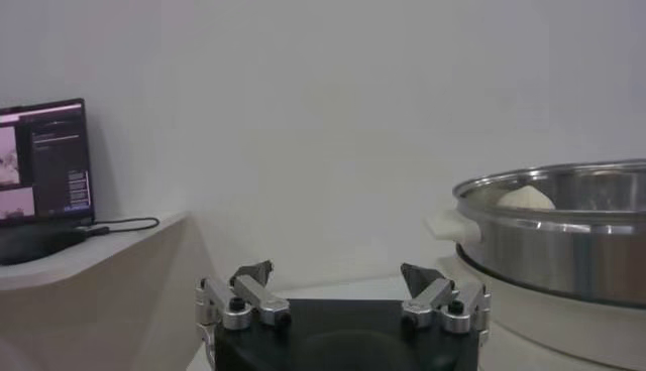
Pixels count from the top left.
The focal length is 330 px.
Checking: how far is the point at (566, 213) from the steamer near (565, 237)?

0.019 m

Checking: how far is the point at (107, 335) from the point at (446, 156)?

0.858 m

Checking: how far is the point at (105, 224) from the point at (239, 217)?

0.247 m

Checking: how far is the point at (231, 166) from the point at (384, 206)?

0.327 m

